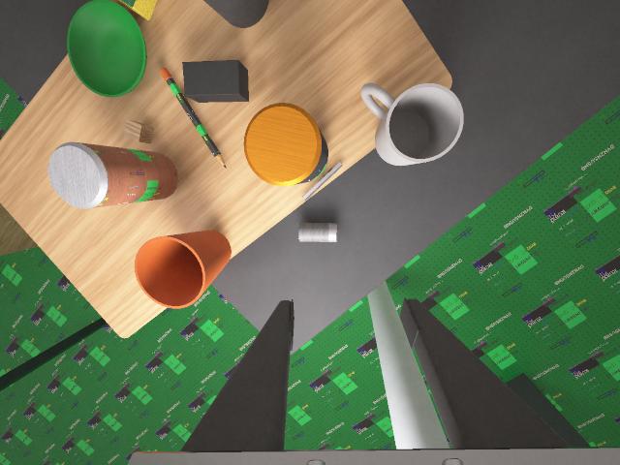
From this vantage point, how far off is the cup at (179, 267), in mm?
359 millimetres
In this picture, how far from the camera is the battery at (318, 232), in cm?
33.8 centimetres
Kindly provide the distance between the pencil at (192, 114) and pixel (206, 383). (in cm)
166.8 centimetres
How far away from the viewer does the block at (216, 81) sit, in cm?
30.7 centimetres
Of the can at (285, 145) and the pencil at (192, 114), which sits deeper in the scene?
the pencil
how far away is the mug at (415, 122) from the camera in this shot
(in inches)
12.4 inches
